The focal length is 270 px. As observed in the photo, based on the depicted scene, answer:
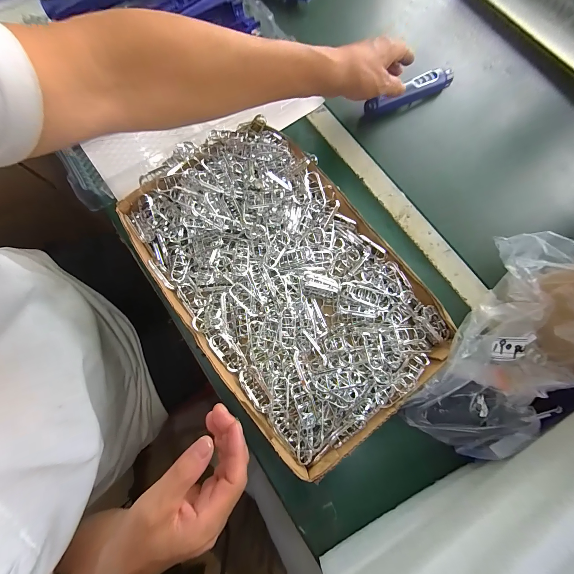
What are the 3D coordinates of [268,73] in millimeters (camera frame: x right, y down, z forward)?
(-19, -224, 282)

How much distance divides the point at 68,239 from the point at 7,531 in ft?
1.850

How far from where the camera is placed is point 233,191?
1.203 feet

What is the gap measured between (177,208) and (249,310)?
6.64 inches

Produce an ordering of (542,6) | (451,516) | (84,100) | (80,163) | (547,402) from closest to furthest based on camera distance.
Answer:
(84,100) → (451,516) → (547,402) → (80,163) → (542,6)

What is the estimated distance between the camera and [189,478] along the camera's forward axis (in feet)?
0.740

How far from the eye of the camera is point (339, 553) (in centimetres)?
29.0

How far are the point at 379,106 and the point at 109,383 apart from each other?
1.990 ft

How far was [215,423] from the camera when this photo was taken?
263 mm

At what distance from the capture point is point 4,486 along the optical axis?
0.749 ft

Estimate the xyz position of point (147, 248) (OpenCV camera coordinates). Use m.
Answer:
(-0.186, -0.052, 0.357)

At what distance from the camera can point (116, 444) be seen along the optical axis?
1.250 ft

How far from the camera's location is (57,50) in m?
0.201

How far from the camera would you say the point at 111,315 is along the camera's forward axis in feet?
1.523

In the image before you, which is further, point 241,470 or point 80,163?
point 80,163

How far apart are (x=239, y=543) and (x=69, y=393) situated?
0.558 m

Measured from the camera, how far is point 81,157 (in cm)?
42.4

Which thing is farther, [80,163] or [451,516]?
[80,163]

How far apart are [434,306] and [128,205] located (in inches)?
16.84

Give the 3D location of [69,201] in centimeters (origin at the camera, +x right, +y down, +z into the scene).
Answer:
(-46.9, -18.5, 57.9)

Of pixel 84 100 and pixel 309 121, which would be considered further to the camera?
pixel 309 121

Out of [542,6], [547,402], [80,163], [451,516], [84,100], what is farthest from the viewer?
[542,6]

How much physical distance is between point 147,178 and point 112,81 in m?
0.165
